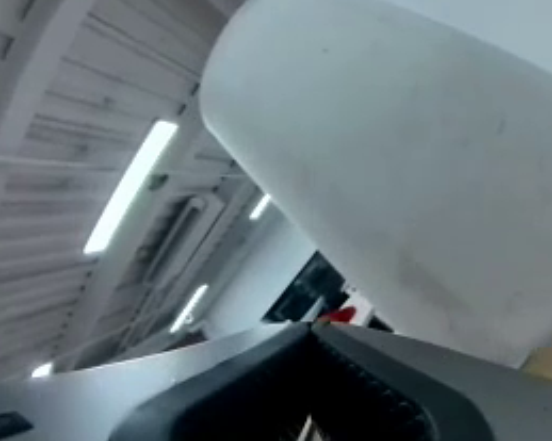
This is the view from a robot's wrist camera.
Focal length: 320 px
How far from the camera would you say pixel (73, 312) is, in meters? 4.19 metres
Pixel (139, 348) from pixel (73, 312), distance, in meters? 2.16 metres
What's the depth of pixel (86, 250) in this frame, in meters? 2.46 metres
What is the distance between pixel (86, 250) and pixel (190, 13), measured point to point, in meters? 2.11 metres
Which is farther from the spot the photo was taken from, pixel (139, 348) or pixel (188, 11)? pixel (139, 348)
